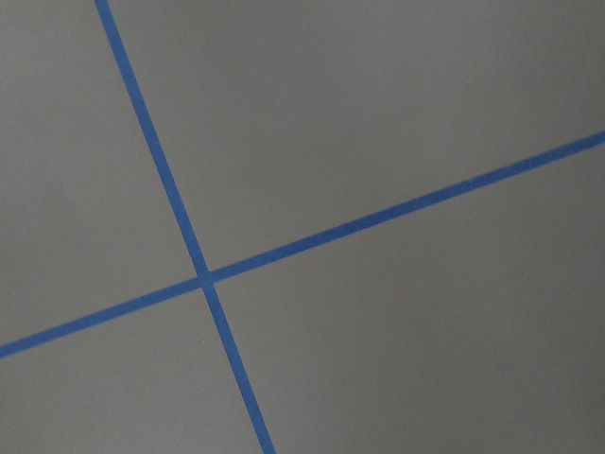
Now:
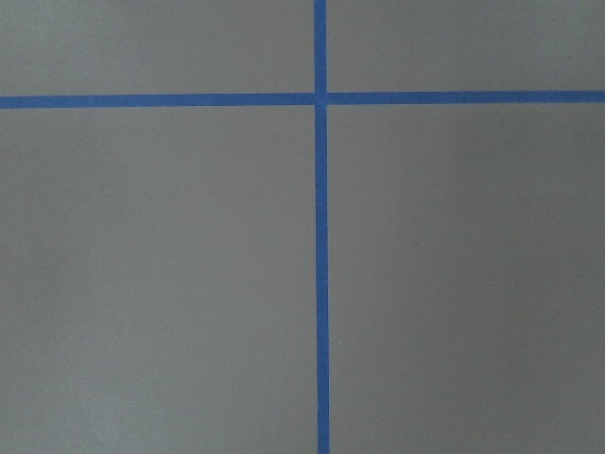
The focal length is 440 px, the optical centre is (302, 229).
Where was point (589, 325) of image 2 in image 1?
[514, 362]
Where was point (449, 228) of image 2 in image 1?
[355, 316]
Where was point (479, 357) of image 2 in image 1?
[422, 425]
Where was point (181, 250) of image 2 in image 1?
[109, 420]
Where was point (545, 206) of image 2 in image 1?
[438, 267]
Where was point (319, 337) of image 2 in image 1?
out of view
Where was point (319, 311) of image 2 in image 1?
[260, 433]
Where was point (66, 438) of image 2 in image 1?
out of view
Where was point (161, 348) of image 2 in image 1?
out of view
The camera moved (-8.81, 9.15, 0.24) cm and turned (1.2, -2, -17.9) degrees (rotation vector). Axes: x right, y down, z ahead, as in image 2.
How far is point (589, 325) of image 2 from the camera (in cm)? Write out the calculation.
In image 1: (514, 362)
Lens distortion: small
Without the rotation = (514, 362) rotated by (-1.2, 2, 17.9) degrees = (481, 437)
Disparity in y = 437 − 325 = 112 px
Pixels from centre = 437 − 229 = 208 px
Depth = (focal length × move down − pixels from centre × move ahead) / disparity = (440 × 9.15 − 208 × 0.24) / 112 = (4026 − 49.92) / 112 = 3976.08 / 112 = 35.5 cm
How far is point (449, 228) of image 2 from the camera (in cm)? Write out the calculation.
In image 1: (355, 316)
Lens distortion: small
Without the rotation = (355, 316) rotated by (-1.2, 2, 17.9) degrees = (340, 340)
Disparity in y = 340 − 228 = 112 px
Pixels from centre = 340 − 229 = 111 px
Depth = (focal length × move down − pixels from centre × move ahead) / disparity = (440 × 9.15 − 111 × 0.24) / 112 = (4026 − 26.64) / 112 = 3999.36 / 112 = 35.7 cm
